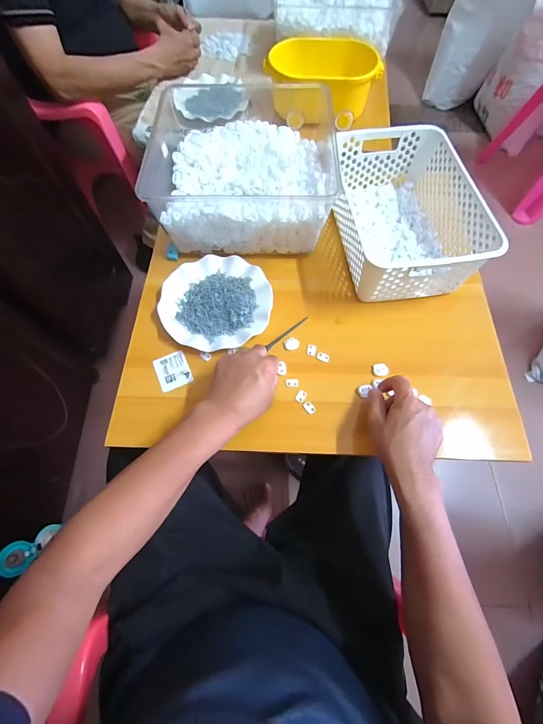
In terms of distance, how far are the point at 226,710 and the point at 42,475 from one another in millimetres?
727

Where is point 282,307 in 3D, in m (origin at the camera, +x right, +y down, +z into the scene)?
(0.019, -0.093, 0.543)

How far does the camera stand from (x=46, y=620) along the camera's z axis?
0.264 m

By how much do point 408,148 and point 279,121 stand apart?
1.087 feet

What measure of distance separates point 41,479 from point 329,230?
0.870 metres

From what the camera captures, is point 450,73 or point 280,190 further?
point 450,73

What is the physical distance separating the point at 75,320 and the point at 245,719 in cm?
94.1

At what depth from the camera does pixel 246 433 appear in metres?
0.488

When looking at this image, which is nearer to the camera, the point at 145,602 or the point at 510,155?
the point at 145,602

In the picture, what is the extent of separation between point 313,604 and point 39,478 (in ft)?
2.312

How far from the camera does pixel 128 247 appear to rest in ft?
4.075

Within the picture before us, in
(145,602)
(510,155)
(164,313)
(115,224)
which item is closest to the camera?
(145,602)

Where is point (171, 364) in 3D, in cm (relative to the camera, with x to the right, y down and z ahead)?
(-15.8, 0.3, 50.8)

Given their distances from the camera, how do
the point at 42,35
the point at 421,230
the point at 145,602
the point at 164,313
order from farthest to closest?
the point at 42,35 > the point at 421,230 > the point at 164,313 > the point at 145,602

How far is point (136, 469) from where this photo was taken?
348mm

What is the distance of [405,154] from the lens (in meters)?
0.604

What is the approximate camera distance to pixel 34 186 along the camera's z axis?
72.6 cm

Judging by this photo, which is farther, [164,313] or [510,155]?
[510,155]

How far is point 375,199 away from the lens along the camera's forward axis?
63.8cm

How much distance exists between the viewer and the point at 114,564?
0.326m

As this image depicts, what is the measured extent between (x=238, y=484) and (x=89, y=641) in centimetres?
54.8

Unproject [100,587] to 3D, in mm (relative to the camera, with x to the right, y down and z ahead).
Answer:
(-168, 222, 315)

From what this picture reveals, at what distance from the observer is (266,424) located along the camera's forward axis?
1.622 feet
